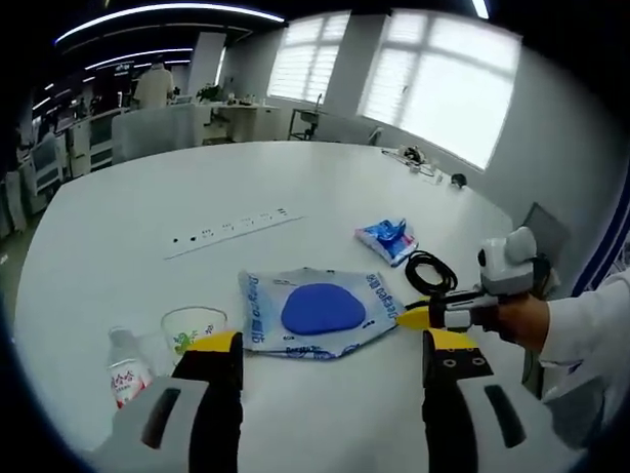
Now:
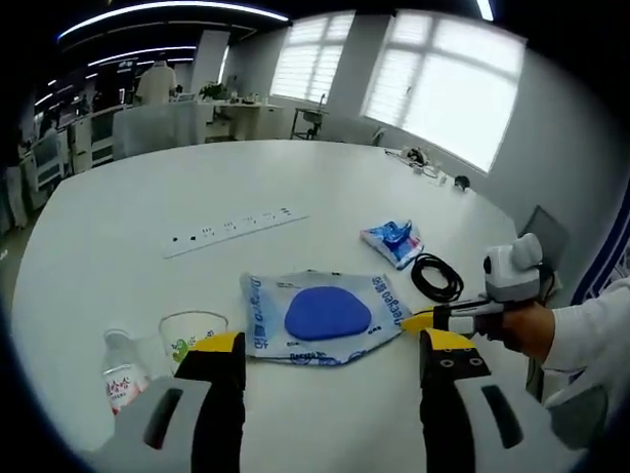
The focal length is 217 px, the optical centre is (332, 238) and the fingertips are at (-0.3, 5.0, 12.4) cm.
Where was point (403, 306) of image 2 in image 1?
[396, 301]
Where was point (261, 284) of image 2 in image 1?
[258, 281]
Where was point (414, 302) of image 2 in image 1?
[408, 297]
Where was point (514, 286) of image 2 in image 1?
[509, 279]
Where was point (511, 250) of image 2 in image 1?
[505, 244]
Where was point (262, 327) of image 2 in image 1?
[260, 322]
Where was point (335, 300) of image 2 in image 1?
[330, 296]
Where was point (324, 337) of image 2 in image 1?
[319, 331]
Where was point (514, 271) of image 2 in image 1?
[508, 264]
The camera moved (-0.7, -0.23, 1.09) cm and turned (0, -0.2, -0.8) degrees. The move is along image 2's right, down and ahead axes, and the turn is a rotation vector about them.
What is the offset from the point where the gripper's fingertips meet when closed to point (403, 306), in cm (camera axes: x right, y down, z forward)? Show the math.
Match in image 1: (396, 301)
Lens distortion: small
With the camera's turn undone = (396, 301) rotated by (0, 0.2, 0.8) degrees = (396, 302)
Shift in x = 396 - 403 = -7 px, too small to triangulate
Estimated depth ≈ 28.0 cm
Right of the camera ≈ 9.8 cm
Down from the camera ≈ 9.4 cm
From the fingertips = (right, down, depth) - fingertips = (9.8, 9.4, 28.0) - (-0.3, 5.0, 12.4) = (10.1, 4.4, 15.6) cm
Between the fingers? no
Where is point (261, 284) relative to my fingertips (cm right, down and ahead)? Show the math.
Match in image 1: (258, 281)
Lens distortion: small
With the camera's turn undone = (258, 281) rotated by (0, 0.2, 0.8) degrees = (258, 280)
Shift in y = 280 - 284 = -4 px, too small to triangulate
Estimated depth ≈ 25.5 cm
Right of the camera ≈ -8.9 cm
Down from the camera ≈ 5.7 cm
From the fingertips = (right, down, depth) - fingertips = (-8.9, 5.7, 25.5) - (-0.3, 5.0, 12.4) = (-8.6, 0.7, 13.1) cm
Between the fingers? no
